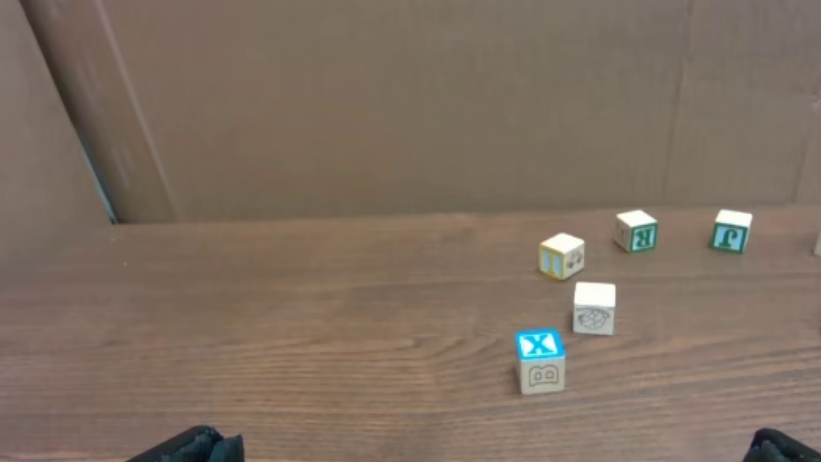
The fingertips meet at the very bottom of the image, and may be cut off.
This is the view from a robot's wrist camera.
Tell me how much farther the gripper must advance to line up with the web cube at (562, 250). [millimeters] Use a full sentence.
The remaining forward travel before the fingers are even with the web cube at (562, 250) is 357 mm.
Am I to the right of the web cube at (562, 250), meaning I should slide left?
no
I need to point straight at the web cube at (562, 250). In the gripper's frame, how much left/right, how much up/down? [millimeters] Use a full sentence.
Move the gripper 81 mm to the right and 111 mm down.
